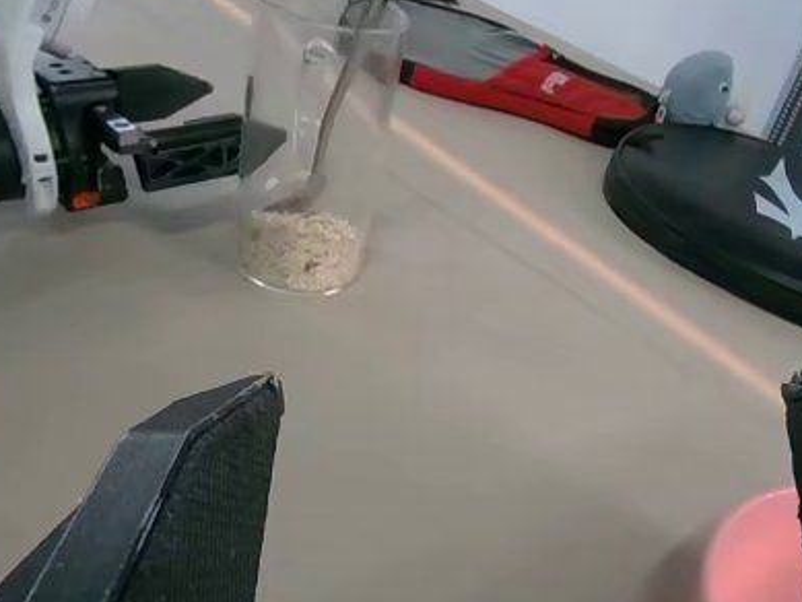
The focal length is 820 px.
distance camera to the small grey plush toy (cm) = 64.4
required jaw opening for the small grey plush toy (cm) = 5.3
